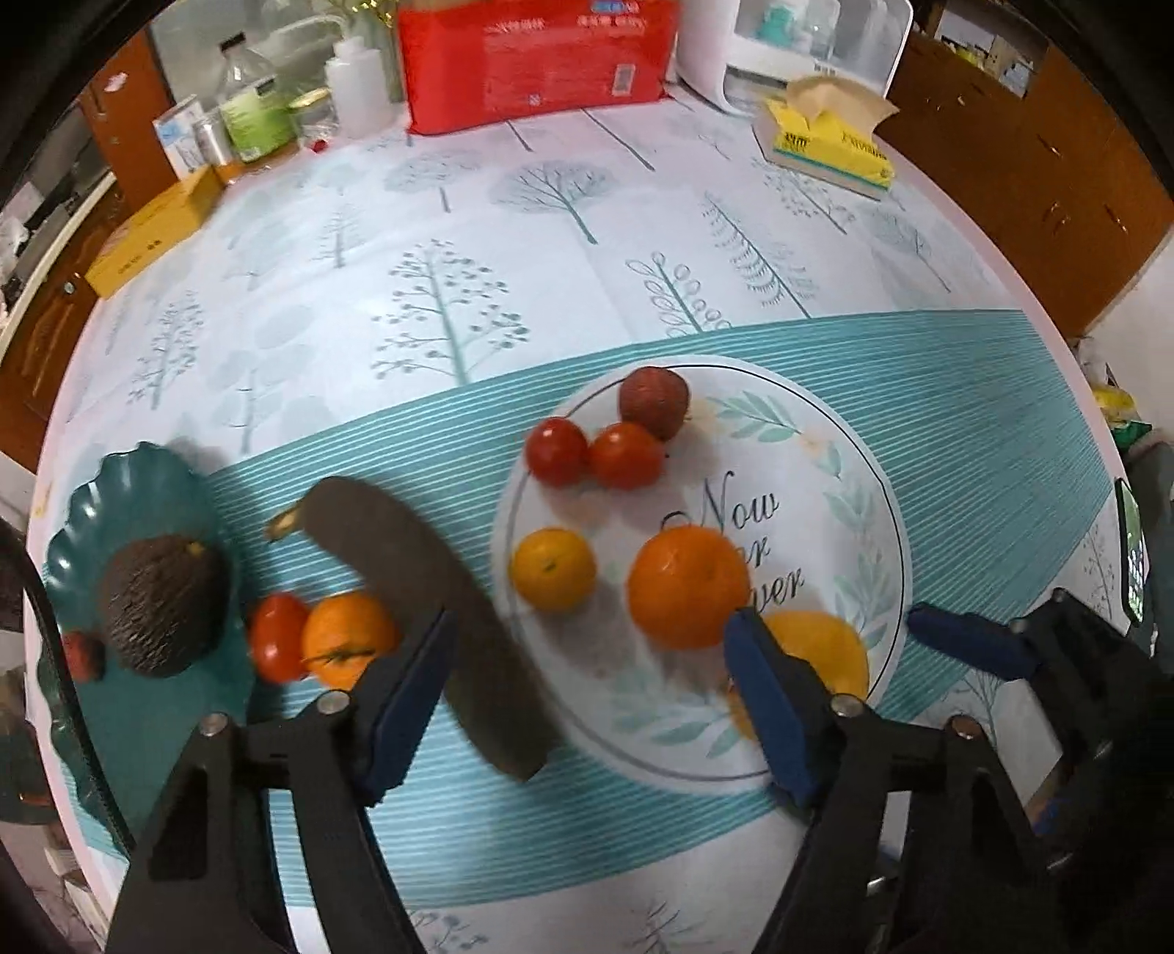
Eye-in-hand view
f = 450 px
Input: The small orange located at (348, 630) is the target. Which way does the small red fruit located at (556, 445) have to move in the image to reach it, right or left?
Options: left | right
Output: left
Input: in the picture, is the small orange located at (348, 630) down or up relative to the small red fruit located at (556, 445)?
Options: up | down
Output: down
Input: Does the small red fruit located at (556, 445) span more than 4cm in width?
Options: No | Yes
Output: No
